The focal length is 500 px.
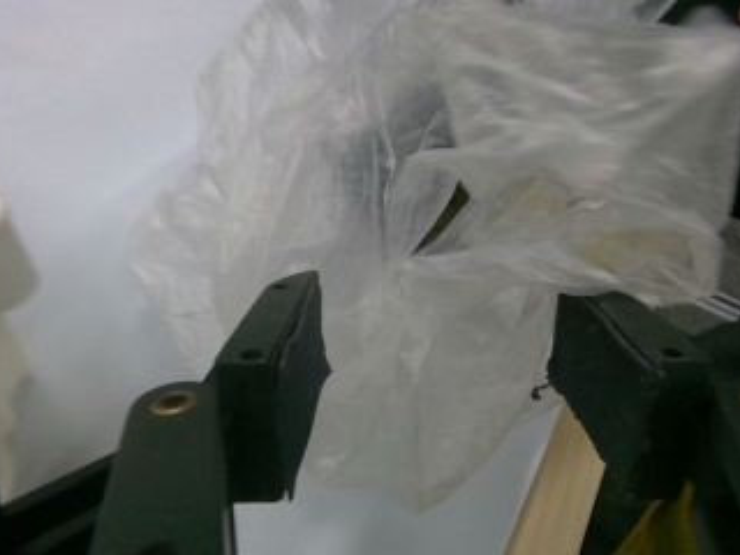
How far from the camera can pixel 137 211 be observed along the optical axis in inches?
9.26

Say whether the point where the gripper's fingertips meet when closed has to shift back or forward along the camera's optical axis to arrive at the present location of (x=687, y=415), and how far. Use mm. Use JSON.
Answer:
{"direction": "back", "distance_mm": 45}

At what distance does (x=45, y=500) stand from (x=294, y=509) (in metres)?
0.107

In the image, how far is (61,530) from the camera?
6.4 cm

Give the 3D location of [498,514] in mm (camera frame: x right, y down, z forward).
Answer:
(44, 81, 169)

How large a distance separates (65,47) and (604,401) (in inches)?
14.61

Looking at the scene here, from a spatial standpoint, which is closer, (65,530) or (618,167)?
(65,530)

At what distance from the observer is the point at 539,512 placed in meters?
0.175

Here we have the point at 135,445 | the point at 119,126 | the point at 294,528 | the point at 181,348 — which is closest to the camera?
the point at 135,445

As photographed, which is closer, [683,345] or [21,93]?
[683,345]

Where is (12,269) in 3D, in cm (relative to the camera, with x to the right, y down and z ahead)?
(-8.4, -0.2, 12.2)

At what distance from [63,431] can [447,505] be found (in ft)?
0.422

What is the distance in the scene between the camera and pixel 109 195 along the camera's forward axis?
24.0 centimetres

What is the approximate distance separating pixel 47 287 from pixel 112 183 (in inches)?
2.57

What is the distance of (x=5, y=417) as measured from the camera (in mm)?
153

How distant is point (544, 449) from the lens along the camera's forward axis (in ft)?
0.615

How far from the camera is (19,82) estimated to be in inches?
11.41

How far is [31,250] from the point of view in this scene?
21.3 centimetres

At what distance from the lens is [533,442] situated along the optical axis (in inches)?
7.39

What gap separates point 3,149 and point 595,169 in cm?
27.4

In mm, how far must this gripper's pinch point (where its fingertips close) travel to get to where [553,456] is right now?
112

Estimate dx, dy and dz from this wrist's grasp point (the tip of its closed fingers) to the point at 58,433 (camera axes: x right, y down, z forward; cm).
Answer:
(-11.5, 4.3, 5.3)

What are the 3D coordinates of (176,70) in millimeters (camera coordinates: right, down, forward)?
(-121, -130, 320)

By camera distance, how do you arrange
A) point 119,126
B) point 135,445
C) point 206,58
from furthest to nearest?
point 206,58 → point 119,126 → point 135,445

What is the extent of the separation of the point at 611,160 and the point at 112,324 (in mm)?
180

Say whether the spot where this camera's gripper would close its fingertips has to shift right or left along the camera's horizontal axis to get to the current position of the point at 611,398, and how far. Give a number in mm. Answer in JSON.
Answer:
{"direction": "right", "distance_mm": 23}

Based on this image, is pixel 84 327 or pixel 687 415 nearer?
pixel 687 415
